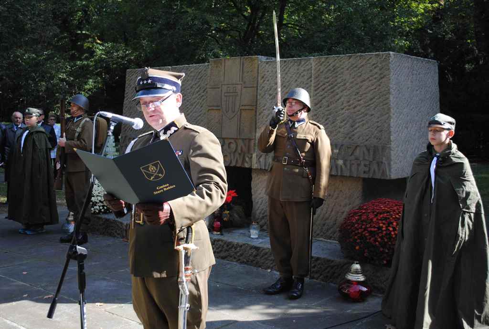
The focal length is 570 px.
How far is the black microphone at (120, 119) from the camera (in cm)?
322.7
